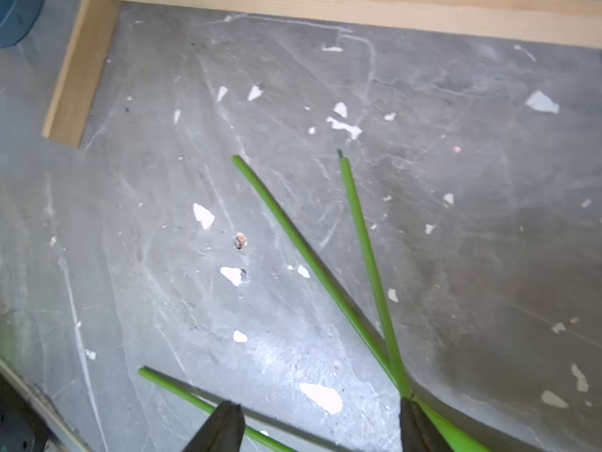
**Question:** How far are you from the green stem at pixel 379,296? Measure from the fingertips.
**Answer:** 0.086m.

